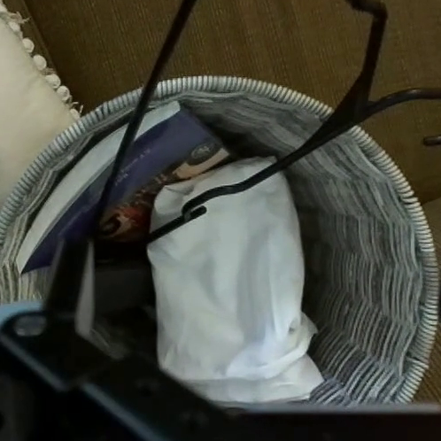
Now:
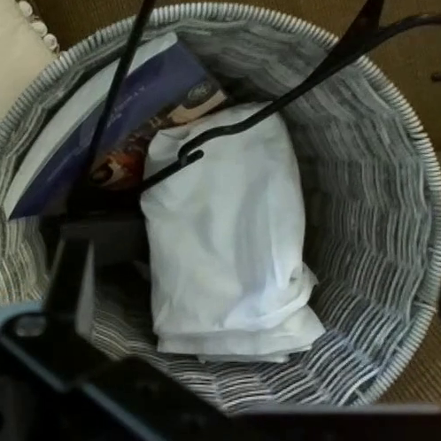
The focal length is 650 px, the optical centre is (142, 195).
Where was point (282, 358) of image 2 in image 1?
[282, 405]
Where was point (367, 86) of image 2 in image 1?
[360, 152]
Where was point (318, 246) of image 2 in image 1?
[318, 295]
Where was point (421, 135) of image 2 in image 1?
[412, 199]
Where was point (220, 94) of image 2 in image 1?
[222, 151]
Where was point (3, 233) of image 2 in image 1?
[16, 287]
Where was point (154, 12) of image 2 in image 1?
[159, 85]
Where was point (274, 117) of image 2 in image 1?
[275, 175]
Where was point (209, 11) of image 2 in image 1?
[209, 84]
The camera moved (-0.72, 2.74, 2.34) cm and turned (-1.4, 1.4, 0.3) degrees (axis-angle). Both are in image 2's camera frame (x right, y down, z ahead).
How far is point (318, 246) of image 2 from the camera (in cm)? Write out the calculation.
In image 1: (318, 295)
Lens distortion: small
With the camera's turn undone = (318, 295) rotated by (1.4, -1.4, -0.3) degrees = (301, 277)
Shift in y = 277 - 246 = 31 px
Pixels from centre = 277 - 195 = 82 px
Depth = (focal length × move down - pixels from centre × move ahead) / shift = (650 × 2.74 - 82 × 2.34) / 31 = (1781 - 191.88) / 31 = 1589.12 / 31 = 51.3 cm
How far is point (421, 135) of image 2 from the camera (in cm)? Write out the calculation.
In image 1: (412, 199)
Lens distortion: small
With the camera's turn undone = (412, 199) rotated by (1.4, -1.4, -0.3) degrees = (394, 182)
Shift in y = 182 - 135 = 47 px
Pixels from centre = 182 - 195 = -13 px
Depth = (focal length × move down - pixels from centre × move ahead) / shift = (650 × 2.74 - (-13) × 2.34) / 47 = (1781 - (-30.42)) / 47 = 1811.42 / 47 = 38.5 cm
